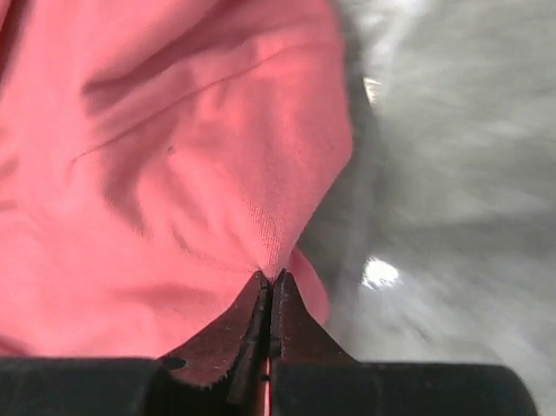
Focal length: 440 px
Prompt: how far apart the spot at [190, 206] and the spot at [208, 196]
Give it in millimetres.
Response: 12 mm.

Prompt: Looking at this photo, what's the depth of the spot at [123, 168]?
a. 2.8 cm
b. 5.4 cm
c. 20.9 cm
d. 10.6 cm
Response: c

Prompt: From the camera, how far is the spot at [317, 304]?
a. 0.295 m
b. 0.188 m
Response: b

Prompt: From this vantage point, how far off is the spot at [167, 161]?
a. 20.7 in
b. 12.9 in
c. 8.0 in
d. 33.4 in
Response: c

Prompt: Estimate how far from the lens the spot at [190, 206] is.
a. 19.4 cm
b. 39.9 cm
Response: a

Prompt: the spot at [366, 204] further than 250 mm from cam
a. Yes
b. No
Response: b

